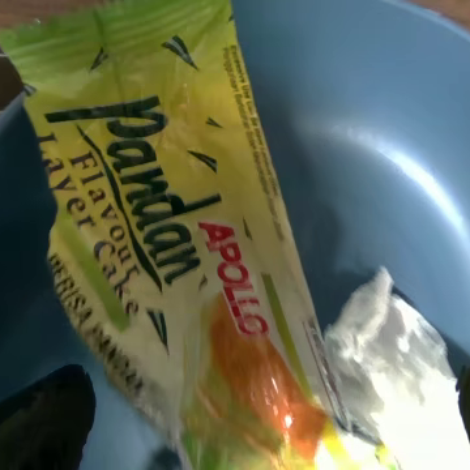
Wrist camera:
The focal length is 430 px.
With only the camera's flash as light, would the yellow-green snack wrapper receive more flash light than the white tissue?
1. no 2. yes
2
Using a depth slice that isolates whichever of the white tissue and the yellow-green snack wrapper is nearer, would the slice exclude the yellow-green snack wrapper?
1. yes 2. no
2
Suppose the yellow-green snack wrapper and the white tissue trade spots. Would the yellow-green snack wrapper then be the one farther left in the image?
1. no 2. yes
1
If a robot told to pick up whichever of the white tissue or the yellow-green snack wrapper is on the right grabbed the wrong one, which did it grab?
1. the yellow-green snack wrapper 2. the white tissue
1
